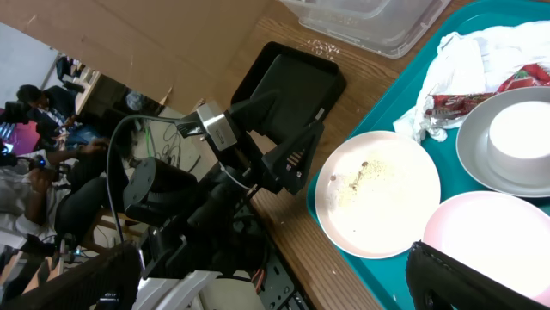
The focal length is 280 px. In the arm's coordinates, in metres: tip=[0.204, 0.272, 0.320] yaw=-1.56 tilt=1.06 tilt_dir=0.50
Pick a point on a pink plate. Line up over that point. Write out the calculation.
Pink plate: pixel (487, 228)
Where the gripper would land: (451, 280)
Error right in the picture ≈ 0.049 m
Error up in the picture ≈ 0.052 m
Picture right, in the arm's axes = (cos(yaw), sin(yaw)) = (cos(-1.56), sin(-1.56)) = (0.011, -1.000)
Picture up, in the arm's axes = (-sin(yaw), cos(yaw)) = (1.000, 0.011)
Move = error right × picture right + error up × picture up = 0.049 × (0.011, -1.000) + 0.052 × (1.000, 0.011) = (0.053, -0.048) m
New position = tip + move = (0.204, 0.272) + (0.053, -0.048) = (0.257, 0.224) m
Distance to move = √(0.053² + (-0.048)²) = 0.072 m
Lined up to begin with (within 0.02 m)? 0.072 ≥ 0.02, so no
